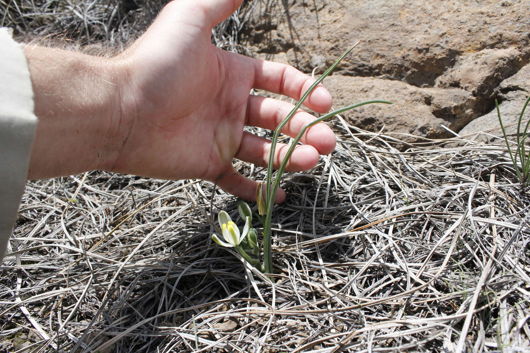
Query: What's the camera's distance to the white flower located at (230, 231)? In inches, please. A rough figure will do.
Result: 11 inches.
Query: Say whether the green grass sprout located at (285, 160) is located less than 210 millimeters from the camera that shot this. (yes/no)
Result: No.
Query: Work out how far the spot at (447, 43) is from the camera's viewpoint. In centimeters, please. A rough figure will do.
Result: 38 centimeters.
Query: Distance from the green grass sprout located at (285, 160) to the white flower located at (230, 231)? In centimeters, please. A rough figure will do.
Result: 6 centimeters.
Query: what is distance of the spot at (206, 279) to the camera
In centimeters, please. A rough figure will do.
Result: 31 centimeters.
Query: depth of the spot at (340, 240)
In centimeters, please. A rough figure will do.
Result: 31 centimeters.
